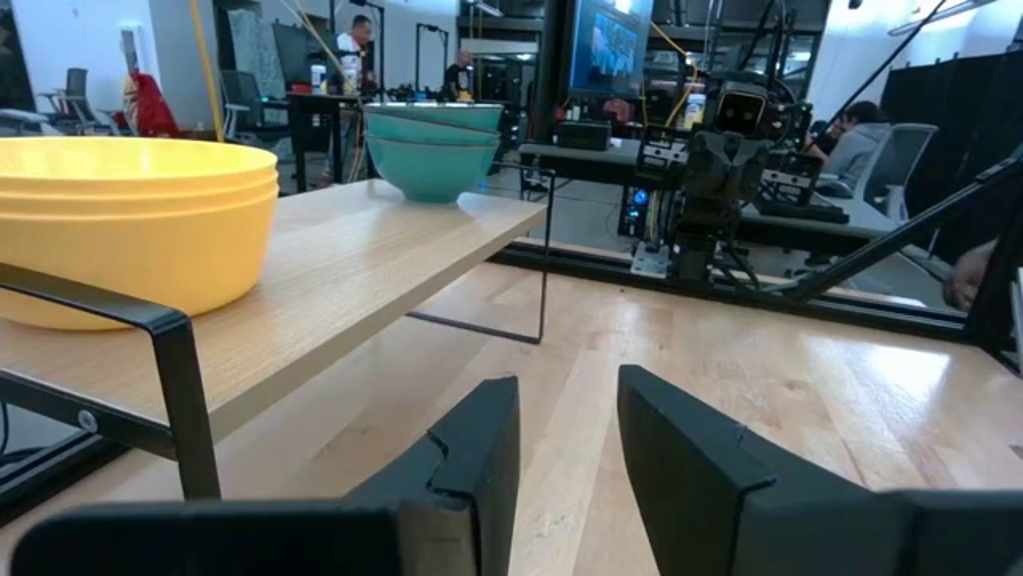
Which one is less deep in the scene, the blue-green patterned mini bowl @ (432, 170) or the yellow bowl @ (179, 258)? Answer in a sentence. From the camera's viewpoint, the closer of the blue-green patterned mini bowl @ (432, 170) and the yellow bowl @ (179, 258) is the yellow bowl.
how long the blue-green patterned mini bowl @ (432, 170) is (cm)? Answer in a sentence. Taking its longest dimension, the blue-green patterned mini bowl @ (432, 170) measures about 9.5 cm.
